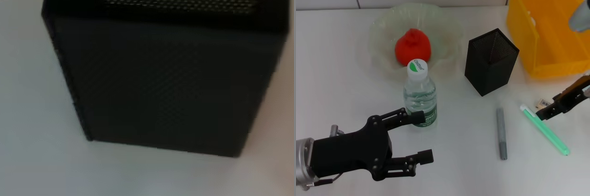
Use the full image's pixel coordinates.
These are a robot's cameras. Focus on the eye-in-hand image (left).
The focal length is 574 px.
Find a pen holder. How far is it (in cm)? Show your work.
Position in the image: (170, 45)
Edges: (47, 30), (285, 39)
Span in the image = sqrt((285 - 47)^2 + (39 - 30)^2) = 238 px
Actual span: about 7.0 cm
Distance = focal length * actual span / span in the image = 574 * 7.0 / 238 = 16.9 cm
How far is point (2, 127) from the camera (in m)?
0.279
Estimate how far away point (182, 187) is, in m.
0.257
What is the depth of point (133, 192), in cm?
25.9
